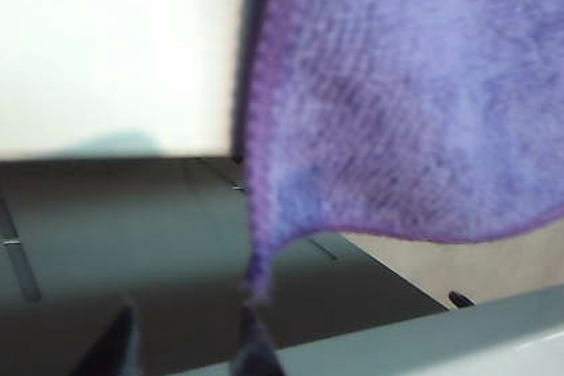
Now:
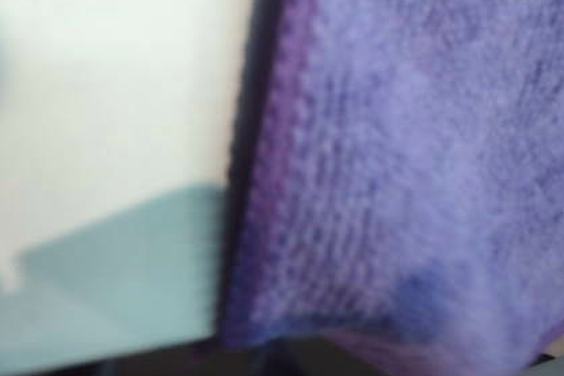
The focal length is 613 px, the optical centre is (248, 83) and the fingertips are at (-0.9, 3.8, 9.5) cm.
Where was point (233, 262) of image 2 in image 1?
[254, 57]
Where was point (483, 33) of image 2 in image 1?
out of view
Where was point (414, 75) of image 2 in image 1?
out of view
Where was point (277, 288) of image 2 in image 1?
[291, 80]
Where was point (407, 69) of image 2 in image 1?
out of view
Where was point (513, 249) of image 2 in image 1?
[511, 104]
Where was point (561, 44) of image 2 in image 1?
out of view
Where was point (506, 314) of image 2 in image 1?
[502, 162]
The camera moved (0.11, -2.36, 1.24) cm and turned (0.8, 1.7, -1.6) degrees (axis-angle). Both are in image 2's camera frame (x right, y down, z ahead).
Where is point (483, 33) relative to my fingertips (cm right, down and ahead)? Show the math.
Same point in image 1: out of view, so can't triangulate
Depth ≈ 8.9 cm
Right of the camera = (x - centre x) * depth / focal length = (483 - 248) * 8.9 / 613 = 3.4 cm
Down from the camera = (y - centre y) * depth / focal length = (33 - 83) * 8.9 / 613 = -0.7 cm
From the fingertips = (right, down, depth) - fingertips = (3.4, -0.7, 8.9) - (-0.9, 3.8, 9.5) = (4.3, -4.5, -0.6) cm
Is that point where the fingertips would close? no
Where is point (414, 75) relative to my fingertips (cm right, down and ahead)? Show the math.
Same point in image 1: out of view, so can't triangulate
Depth ≈ 8.5 cm
Right of the camera = (x - centre x) * depth / focal length = (414 - 248) * 8.5 / 613 = 2.3 cm
Down from the camera = (y - centre y) * depth / focal length = (75 - 83) * 8.5 / 613 = -0.1 cm
From the fingertips = (right, down, depth) - fingertips = (2.3, -0.1, 8.5) - (-0.9, 3.8, 9.5) = (3.2, -3.9, -1.0) cm
Is that point where the fingertips would close? no
